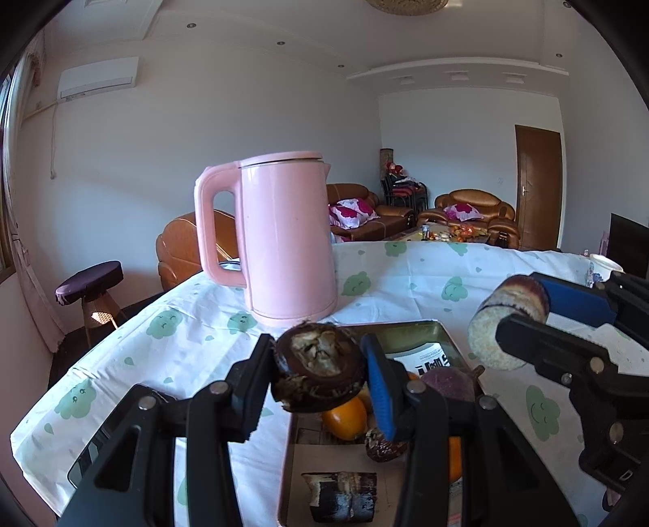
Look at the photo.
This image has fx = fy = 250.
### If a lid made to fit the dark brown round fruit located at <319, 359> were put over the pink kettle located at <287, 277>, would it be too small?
yes

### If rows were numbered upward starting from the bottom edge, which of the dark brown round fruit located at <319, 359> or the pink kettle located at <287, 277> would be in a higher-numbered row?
the pink kettle

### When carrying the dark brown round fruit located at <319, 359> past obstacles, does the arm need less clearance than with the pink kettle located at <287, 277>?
yes

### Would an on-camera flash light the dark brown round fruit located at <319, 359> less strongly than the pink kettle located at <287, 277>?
no

